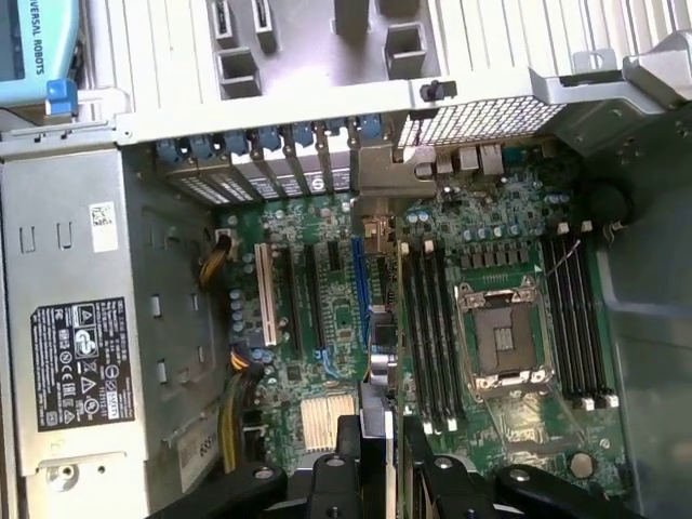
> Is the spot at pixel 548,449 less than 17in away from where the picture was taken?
yes
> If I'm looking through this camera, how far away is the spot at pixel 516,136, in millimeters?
The depth is 339mm.
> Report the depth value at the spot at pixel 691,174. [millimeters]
It's 257mm away.
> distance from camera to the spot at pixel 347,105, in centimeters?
The spot at pixel 347,105 sits about 22.3cm away.
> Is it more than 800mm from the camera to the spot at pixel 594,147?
no
